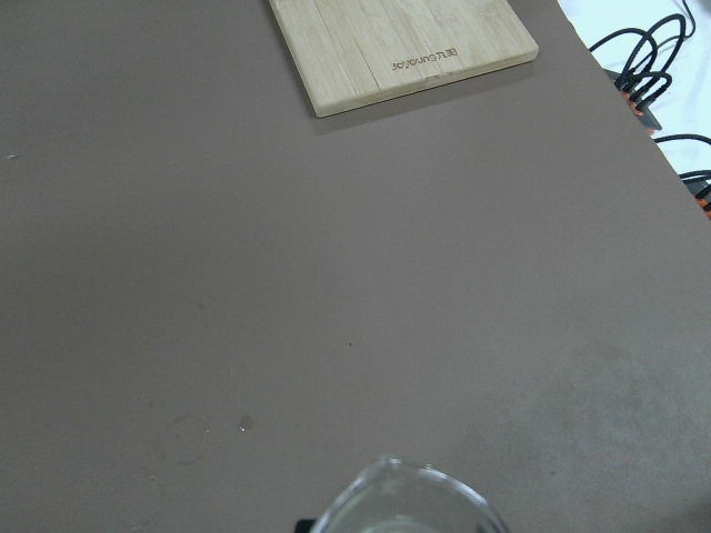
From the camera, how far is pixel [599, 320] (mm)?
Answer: 418 mm
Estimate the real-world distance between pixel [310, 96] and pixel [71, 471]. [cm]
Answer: 37 cm
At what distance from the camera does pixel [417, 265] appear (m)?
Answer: 0.43 m
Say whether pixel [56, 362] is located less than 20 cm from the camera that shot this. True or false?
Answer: false
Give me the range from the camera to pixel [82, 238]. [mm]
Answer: 436 mm
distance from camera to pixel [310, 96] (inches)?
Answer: 19 in
